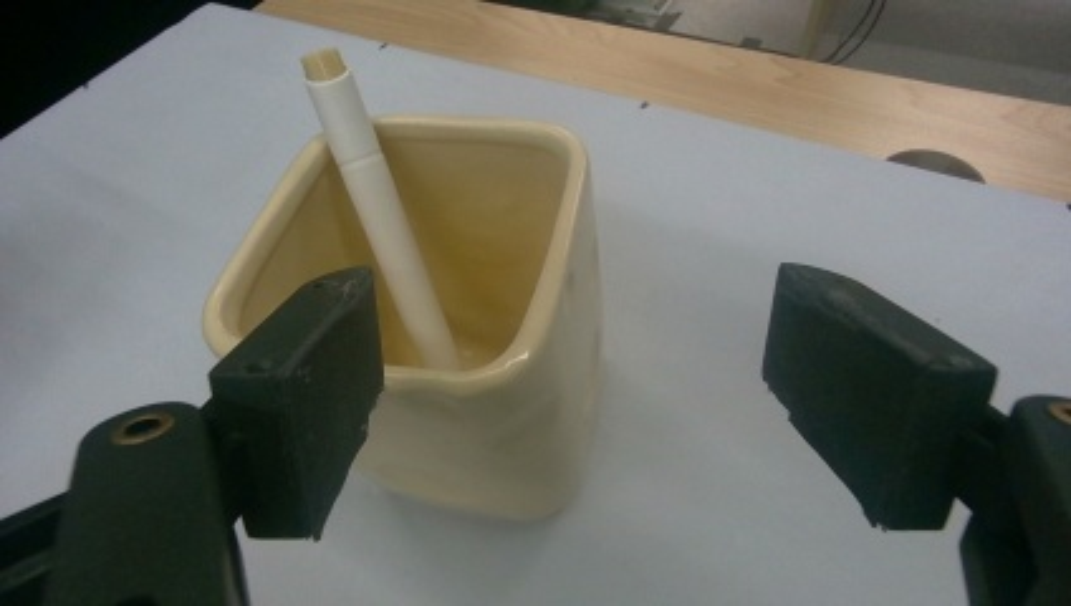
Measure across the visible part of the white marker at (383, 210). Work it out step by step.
Actual size ≈ 1.1 cm
Endpoints: (363, 219), (400, 204)
Size in the image = √((400 - 363)² + (219 - 204)²) = 40 px
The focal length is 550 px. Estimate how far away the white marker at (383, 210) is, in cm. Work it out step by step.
Distance = focal length × actual size / size in the image = 550 × 1.1 / 40 = 15.1 cm
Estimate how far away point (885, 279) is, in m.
0.231
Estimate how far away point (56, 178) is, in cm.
35.2
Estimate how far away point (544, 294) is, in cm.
11.3
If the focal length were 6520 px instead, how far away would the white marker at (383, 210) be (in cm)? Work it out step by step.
Distance = focal length × actual size / size in the image = 6520 × 1.1 / 40 = 179.3 cm
